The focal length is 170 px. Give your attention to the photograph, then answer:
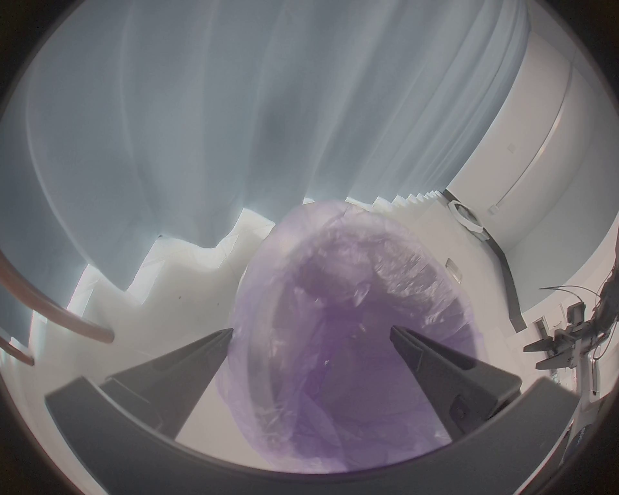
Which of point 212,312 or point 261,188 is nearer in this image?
point 212,312

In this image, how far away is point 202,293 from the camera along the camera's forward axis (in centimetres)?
29.9

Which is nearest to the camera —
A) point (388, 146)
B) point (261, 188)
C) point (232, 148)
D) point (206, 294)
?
point (232, 148)

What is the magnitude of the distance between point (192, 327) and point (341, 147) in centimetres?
55.8

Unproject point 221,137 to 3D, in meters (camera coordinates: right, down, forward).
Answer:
(-0.132, -0.169, 0.208)

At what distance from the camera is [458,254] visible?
0.74m

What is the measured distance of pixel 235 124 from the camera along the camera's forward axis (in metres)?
0.22

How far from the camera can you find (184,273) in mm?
309

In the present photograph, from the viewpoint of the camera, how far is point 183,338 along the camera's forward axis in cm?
23.4

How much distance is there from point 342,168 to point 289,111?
256 mm

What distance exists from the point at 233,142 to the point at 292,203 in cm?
20.8

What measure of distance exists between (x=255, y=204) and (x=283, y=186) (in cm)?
10.3

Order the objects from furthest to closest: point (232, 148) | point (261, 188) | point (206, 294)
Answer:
point (261, 188) > point (206, 294) > point (232, 148)

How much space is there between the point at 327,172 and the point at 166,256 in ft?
1.64

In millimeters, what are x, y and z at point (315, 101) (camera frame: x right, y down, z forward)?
(11, -256, 233)

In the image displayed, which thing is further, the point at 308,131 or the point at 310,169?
the point at 310,169

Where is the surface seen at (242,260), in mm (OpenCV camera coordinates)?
(-158, 27, 385)

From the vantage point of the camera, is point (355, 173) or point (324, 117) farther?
point (355, 173)

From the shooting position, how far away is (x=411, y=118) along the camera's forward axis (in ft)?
1.31

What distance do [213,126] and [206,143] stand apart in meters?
0.03

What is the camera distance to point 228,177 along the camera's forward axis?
277mm

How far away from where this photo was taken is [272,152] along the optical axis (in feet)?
1.07

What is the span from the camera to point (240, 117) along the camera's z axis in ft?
0.73
